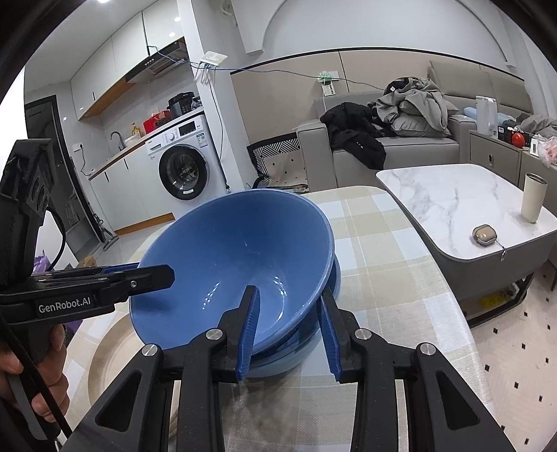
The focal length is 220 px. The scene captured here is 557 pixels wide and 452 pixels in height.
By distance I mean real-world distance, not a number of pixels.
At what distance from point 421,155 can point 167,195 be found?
2.365 metres

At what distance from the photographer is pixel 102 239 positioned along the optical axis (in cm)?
234.3

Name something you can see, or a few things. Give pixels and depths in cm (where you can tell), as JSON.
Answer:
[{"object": "tall cream tumbler", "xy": [533, 198]}, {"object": "glazed blue bowl", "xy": [238, 264]}, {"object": "small tan rounded case", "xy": [485, 234]}, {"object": "low white marble-topped coffee table", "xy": [453, 199], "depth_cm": 57.4}]

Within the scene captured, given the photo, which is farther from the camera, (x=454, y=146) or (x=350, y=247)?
(x=454, y=146)

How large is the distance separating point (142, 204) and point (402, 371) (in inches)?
108.40

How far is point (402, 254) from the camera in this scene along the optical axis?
1.035 feet

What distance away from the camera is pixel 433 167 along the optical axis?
2.796 ft

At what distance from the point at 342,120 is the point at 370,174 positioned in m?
0.456

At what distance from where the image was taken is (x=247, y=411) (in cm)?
17.4

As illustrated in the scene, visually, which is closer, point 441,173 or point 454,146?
point 441,173

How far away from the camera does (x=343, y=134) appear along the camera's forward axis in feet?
4.676

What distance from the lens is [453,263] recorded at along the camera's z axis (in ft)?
1.266

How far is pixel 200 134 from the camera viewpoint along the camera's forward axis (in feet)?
5.559

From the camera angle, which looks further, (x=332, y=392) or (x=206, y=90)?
(x=206, y=90)

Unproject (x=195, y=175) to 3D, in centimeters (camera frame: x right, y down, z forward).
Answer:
(-78.8, -48.1, 194.8)

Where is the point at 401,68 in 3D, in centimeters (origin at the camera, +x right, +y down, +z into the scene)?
(127.4, -171.8, 161.3)

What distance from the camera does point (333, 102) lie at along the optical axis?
6.116ft

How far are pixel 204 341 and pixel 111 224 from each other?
3363mm
